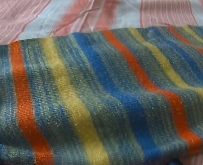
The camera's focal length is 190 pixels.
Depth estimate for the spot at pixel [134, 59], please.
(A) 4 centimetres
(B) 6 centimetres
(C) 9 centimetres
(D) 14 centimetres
(D)
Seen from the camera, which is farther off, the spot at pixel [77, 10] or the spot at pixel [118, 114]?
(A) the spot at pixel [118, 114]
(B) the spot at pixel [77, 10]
(B)
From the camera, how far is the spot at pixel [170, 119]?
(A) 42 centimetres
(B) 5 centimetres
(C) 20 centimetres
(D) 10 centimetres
(D)
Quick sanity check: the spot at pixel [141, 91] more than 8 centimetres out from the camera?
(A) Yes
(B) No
(A)
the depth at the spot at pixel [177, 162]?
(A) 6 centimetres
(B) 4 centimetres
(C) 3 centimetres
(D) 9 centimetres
(D)
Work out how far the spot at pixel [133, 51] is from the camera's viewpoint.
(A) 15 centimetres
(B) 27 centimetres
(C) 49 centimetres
(A)
